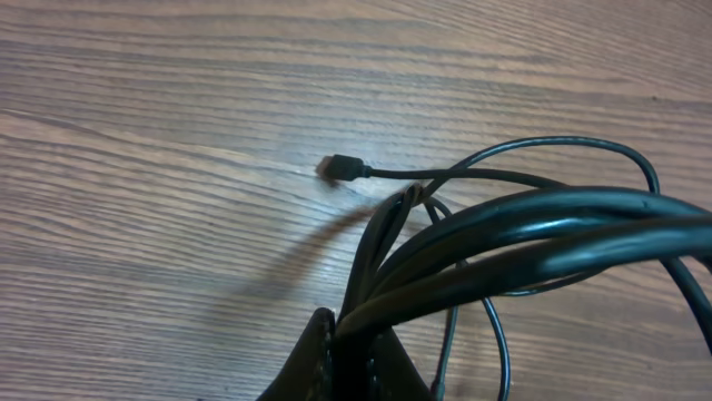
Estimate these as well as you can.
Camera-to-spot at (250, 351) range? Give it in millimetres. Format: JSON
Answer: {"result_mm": 206}
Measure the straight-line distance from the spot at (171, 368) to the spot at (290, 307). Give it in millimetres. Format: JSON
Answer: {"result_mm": 71}
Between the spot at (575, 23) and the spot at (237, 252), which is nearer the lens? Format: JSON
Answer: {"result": "spot at (237, 252)"}
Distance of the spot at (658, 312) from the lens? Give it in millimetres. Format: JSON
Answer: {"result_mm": 264}
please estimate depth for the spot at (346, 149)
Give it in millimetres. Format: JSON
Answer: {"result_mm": 232}
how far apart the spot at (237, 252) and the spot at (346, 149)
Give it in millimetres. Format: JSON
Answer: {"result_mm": 91}
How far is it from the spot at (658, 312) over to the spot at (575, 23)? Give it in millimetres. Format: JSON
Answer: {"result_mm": 228}
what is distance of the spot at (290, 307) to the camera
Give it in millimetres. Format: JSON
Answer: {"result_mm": 213}
